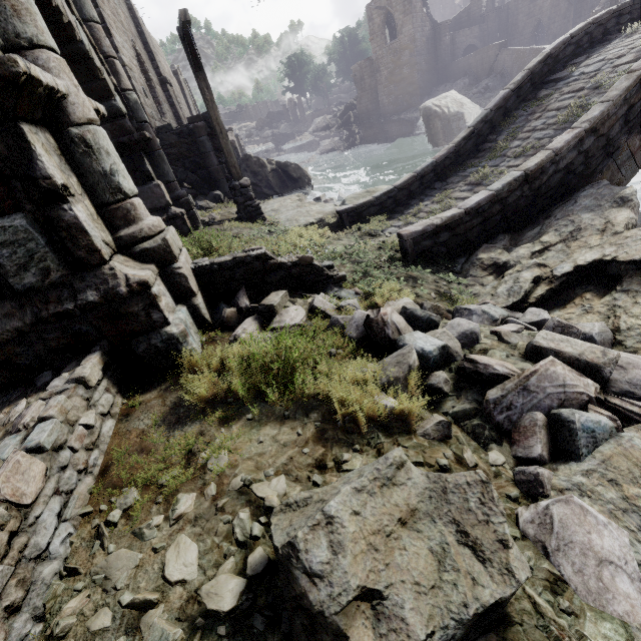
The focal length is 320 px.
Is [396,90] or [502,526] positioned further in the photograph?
[396,90]

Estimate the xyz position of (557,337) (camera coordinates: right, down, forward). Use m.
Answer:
(2.40, 0.17, 3.25)

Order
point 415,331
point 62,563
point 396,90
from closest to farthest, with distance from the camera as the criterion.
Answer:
point 62,563 → point 415,331 → point 396,90

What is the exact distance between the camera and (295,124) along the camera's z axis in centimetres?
6794

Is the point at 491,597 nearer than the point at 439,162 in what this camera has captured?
Yes

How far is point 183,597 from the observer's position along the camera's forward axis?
176cm

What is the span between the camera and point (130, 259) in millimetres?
3557

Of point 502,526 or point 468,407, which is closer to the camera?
point 502,526

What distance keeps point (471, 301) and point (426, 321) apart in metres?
2.14

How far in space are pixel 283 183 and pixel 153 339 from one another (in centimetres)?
1605

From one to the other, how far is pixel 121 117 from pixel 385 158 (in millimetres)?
26410

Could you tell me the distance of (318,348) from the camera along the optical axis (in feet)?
11.7

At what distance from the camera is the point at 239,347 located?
3.56 metres

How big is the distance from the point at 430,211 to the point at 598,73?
17.4ft

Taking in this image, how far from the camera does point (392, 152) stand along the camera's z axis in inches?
1053

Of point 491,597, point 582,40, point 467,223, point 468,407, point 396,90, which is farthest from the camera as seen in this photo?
point 396,90

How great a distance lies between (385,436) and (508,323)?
8.29ft

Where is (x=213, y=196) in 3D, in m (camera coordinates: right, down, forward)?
(-4.04, -4.69, 12.15)

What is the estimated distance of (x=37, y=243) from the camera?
288cm

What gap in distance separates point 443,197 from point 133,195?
7.98m

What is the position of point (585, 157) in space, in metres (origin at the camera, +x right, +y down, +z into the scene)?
(5.56, -3.42, 6.73)

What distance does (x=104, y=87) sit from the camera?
6.50 metres

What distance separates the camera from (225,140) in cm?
899
